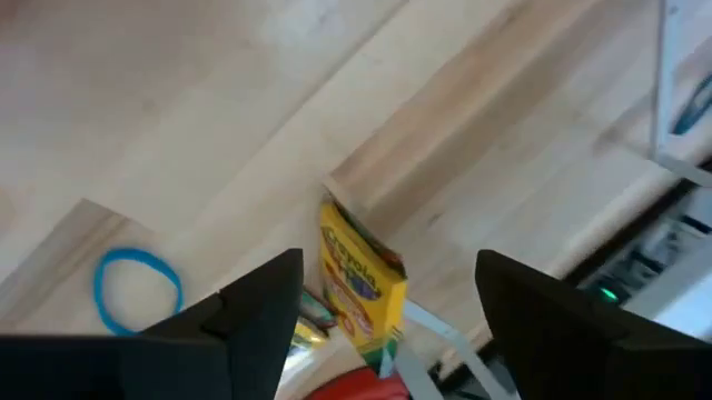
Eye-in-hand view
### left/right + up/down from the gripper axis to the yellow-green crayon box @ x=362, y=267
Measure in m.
left by 0.008 m, down by 0.047 m

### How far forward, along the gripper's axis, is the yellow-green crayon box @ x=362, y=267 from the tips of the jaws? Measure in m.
0.075 m

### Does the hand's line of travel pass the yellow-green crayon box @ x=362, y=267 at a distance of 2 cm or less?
no

